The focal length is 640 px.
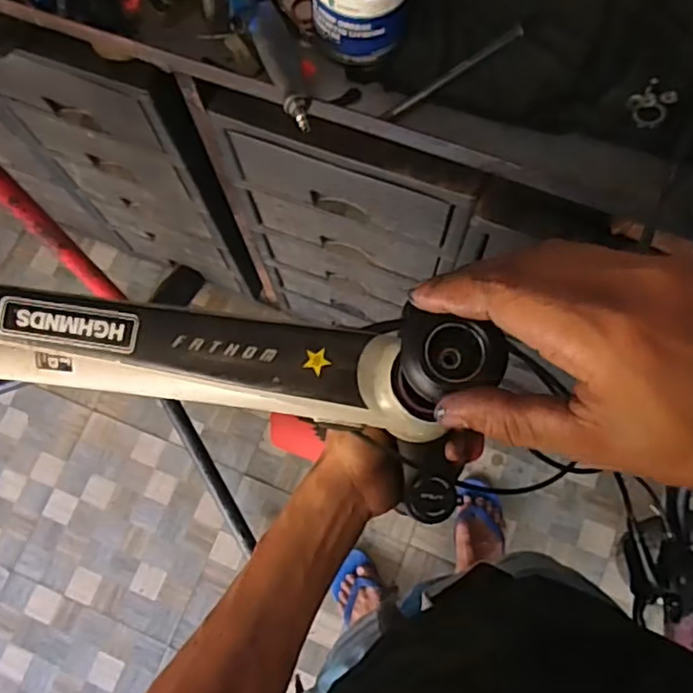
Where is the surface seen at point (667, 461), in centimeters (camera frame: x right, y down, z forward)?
(11.3, 4.1, 22.6)

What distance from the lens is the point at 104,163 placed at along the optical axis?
1.125m

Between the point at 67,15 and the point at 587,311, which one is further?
the point at 67,15

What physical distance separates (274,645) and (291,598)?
31mm

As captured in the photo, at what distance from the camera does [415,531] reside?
135.3cm

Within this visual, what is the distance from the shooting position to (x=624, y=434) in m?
0.229

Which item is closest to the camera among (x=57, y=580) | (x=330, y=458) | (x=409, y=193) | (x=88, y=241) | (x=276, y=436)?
(x=330, y=458)

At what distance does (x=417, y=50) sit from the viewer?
694mm

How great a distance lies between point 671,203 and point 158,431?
3.839ft

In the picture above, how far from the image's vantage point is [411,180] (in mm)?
788

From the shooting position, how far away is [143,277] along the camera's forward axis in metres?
1.554

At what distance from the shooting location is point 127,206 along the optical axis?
4.188 ft

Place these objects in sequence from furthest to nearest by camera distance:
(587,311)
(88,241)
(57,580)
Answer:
(88,241) → (57,580) → (587,311)

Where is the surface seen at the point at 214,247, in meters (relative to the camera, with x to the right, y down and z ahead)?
(-0.268, -0.196, 1.287)

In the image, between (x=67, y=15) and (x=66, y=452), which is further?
(x=66, y=452)

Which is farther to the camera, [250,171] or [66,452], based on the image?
[66,452]

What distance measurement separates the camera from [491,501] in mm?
1352

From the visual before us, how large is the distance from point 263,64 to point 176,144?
1.001 ft

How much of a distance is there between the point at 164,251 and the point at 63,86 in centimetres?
59.3

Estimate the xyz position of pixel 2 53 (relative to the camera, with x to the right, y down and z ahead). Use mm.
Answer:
(-450, -381, 839)

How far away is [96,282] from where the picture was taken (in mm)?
1110

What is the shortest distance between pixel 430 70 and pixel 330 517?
0.490m

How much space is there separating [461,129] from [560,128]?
0.334 ft
